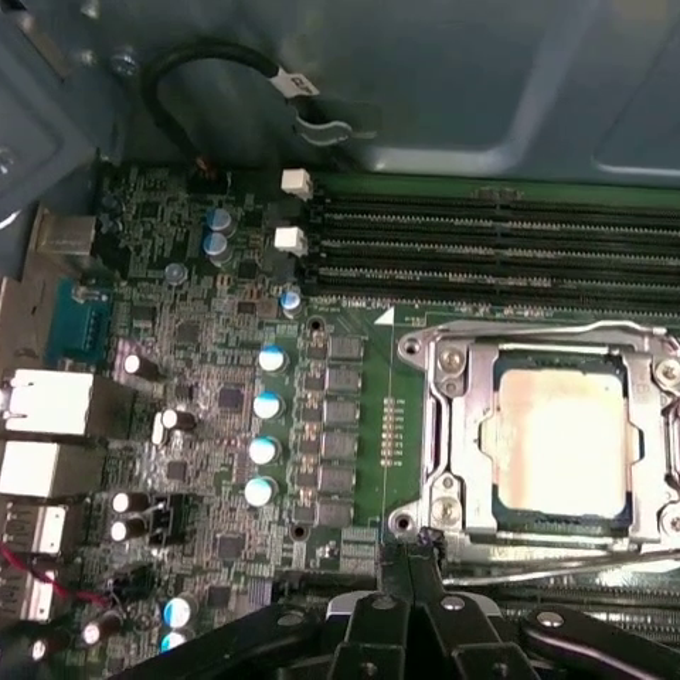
Width across the cpu at x=561, y=438, please. Report lengths in m.
Answer:
approximately 0.046 m
